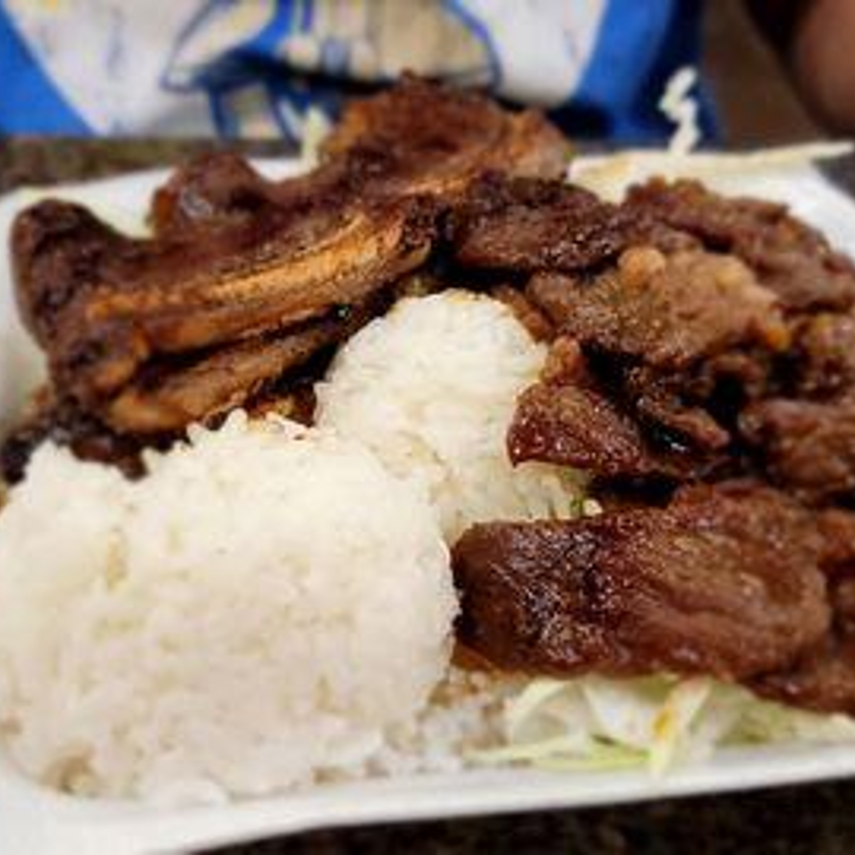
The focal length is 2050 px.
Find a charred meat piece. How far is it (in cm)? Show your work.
Location: (194, 283)
Opposite edges: (23, 311), (429, 245)
Size in the image = sqrt((429 - 23)^2 + (311 - 245)^2) = 411 px
True size: about 8.8 cm
Depth = focal length * true size / size in the image = 2050 * 8.8 / 411 = 43.9 cm
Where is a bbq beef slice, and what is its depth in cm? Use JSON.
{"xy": [701, 600], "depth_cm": 39.1}
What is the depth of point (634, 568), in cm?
39.1
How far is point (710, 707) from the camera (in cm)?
39.2
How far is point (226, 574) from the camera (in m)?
0.378
